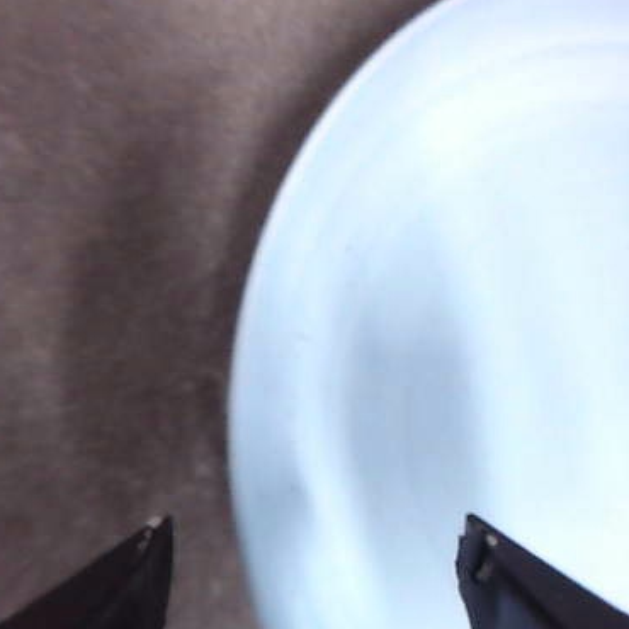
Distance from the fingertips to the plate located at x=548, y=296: 3 inches.
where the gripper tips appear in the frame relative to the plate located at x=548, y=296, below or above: Below.
